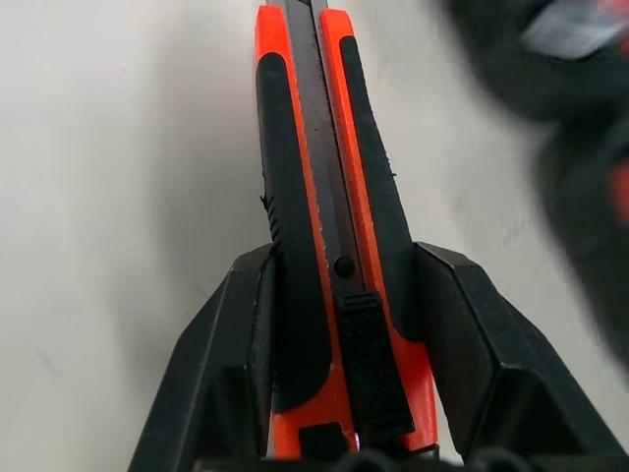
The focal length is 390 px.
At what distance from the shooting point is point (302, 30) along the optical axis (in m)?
0.122

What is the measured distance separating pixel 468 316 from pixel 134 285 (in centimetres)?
8.6

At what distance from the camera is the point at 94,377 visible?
9.8cm

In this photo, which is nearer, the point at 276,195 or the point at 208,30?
the point at 276,195

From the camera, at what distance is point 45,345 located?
9.8 cm

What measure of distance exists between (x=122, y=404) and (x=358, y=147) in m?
0.089

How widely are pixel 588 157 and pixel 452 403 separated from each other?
0.361 ft

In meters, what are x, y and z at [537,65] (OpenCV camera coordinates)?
(0.081, -0.062, 0.139)

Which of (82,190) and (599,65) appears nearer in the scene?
(82,190)

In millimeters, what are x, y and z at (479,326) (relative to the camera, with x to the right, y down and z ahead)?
(27, 15, 64)

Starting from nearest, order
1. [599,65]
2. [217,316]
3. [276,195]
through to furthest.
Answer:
[217,316]
[276,195]
[599,65]

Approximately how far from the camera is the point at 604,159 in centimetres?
13.1

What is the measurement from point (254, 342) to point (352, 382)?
0.028 meters

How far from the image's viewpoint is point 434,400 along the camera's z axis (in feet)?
0.275

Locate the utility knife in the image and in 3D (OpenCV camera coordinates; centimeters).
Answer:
(314, 147), at (0.0, -2.5, 10.8)

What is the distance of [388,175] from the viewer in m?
0.103

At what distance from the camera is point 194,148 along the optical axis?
0.115 meters

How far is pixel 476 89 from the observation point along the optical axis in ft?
0.489
